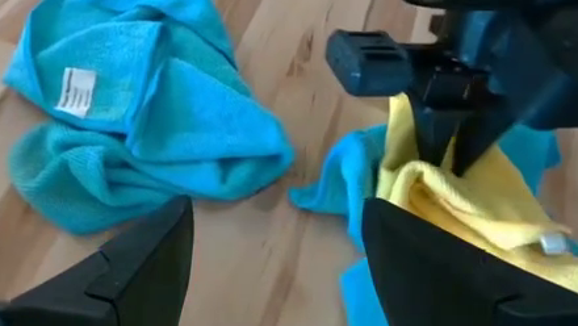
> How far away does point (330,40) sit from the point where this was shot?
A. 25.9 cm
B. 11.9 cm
A
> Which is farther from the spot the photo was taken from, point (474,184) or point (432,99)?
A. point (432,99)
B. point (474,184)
B
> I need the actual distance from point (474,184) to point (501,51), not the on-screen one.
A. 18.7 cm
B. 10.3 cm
B
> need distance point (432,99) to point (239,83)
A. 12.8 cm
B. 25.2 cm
A
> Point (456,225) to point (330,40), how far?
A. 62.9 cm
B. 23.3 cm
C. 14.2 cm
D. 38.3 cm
C
